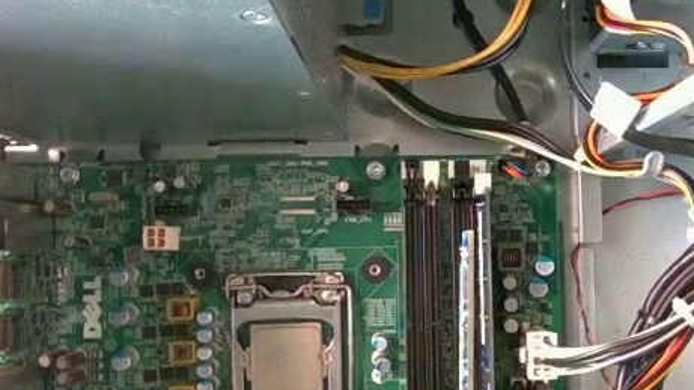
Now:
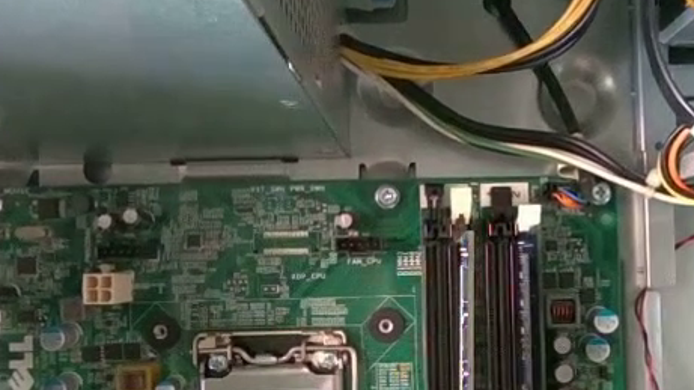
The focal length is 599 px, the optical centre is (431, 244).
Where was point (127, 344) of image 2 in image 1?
[174, 283]
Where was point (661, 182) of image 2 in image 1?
[584, 158]
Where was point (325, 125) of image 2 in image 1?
[329, 111]
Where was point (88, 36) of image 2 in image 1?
[185, 48]
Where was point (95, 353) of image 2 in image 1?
[149, 290]
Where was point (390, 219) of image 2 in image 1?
[378, 187]
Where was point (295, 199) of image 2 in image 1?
[305, 171]
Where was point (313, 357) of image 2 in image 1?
[318, 293]
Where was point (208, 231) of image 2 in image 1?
[237, 195]
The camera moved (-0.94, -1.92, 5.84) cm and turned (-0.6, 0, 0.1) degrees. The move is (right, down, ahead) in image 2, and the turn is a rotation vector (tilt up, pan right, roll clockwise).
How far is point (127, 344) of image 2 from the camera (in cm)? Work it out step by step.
Match in image 1: (174, 283)
Lens distortion: small
With the camera's turn undone = (174, 283) rotated by (0.6, 0, -0.1) degrees = (174, 277)
Parallax in y = 277 − 344 = -67 px
Pixels from centre = 277 − 244 = 33 px
Depth = (focal length × move down − pixels from centre × move ahead) / parallax = (599 × (-1.92) − 33 × 5.84) / (-67) = (-1150.08 − 192.72) / (-67) = -1342.8 / (-67) = 20.0 cm
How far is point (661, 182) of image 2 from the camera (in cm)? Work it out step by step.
Match in image 1: (584, 158)
Lens distortion: small
With the camera's turn undone = (584, 158) rotated by (0.6, 0, -0.1) degrees = (584, 151)
Parallax in x = 584 − 661 = -77 px
Pixels from centre = 584 − 431 = 153 px
Depth = (focal length × move right − pixels from centre × move ahead) / parallax = (599 × (-0.94) − 153 × 5.84) / (-77) = (-563.06 − 893.52) / (-77) = -1456.58 / (-77) = 18.9 cm
